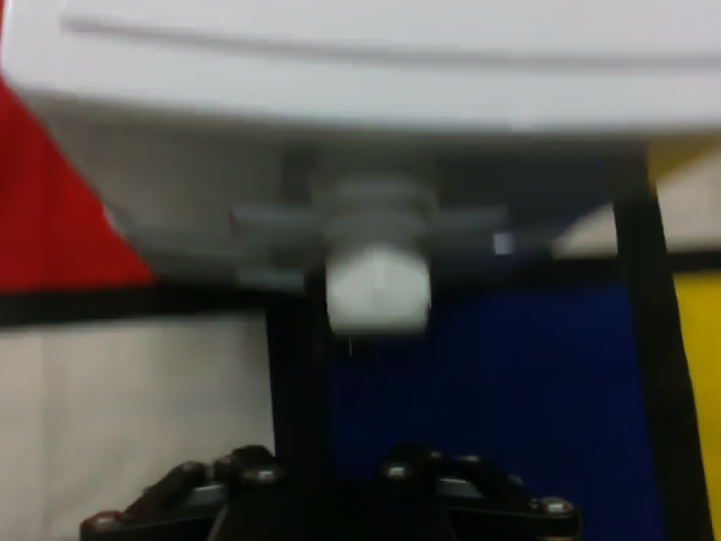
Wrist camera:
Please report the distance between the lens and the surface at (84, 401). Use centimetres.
30cm.
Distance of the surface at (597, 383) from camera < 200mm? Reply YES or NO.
NO.
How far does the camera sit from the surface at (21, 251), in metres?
0.31m.
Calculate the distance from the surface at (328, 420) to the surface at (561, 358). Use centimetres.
12cm.
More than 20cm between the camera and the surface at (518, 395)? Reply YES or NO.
YES.
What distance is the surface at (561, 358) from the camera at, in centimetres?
34cm.
